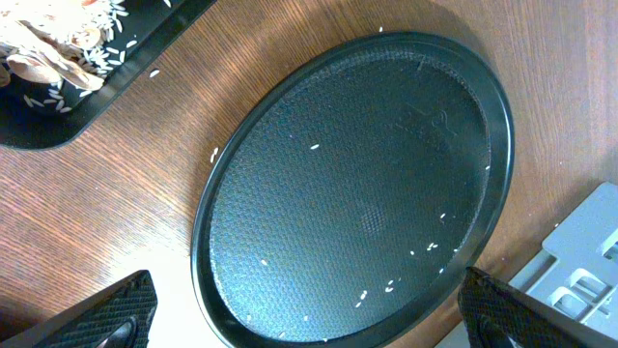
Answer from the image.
If I wanted my jaws lined up with the black tray at (35, 129), how far would I slide sideways? Reply in plain English.
Measured left/right from the fingertips, the black tray at (35, 129) sits 14.9cm left.
What's the depth to the black tray at (35, 129)? Reply in plain English.
The depth of the black tray at (35, 129) is 16.8cm.
How far up or down in the gripper frame must the TCP shift to be aligned with the black tray at (35, 129)? Reply in plain English.
For the arm to point straight at the black tray at (35, 129), its up/down shift in the gripper's own frame is 2.0cm up.
